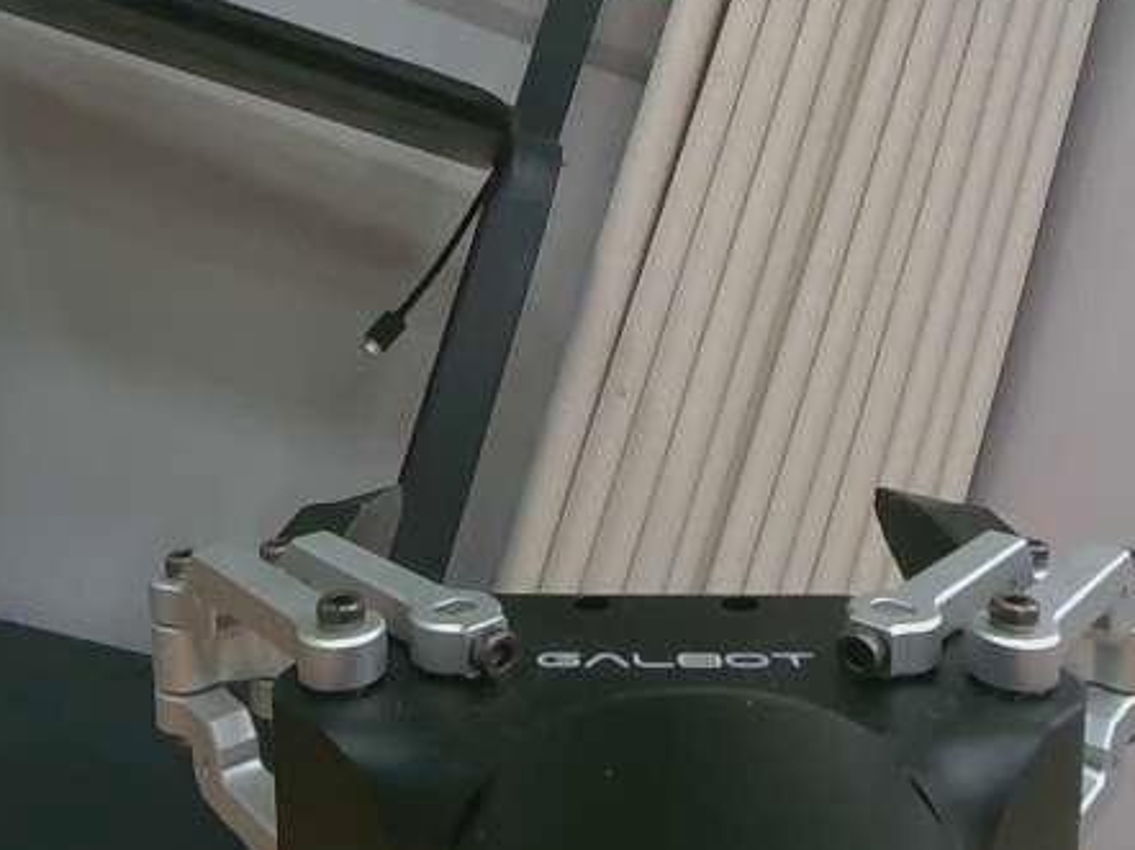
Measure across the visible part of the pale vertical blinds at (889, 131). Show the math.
Physical size ≈ 35.6 cm
Endpoints: (658, 62), (1051, 180)
Apparent size = sqrt((1051 - 658)^2 + (180 - 62)^2) = 410 px
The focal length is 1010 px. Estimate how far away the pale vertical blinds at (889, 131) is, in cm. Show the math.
Distance from the camera = focal length * physical size / apparent size = 1010 * 35.6 / 410 = 87.7 cm
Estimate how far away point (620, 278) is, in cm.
80.5
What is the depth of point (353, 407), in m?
0.896
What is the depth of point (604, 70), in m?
0.930
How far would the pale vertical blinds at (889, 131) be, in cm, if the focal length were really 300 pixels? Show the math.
Distance from the camera = focal length * physical size / apparent size = 300 * 35.6 / 410 = 26.0 cm
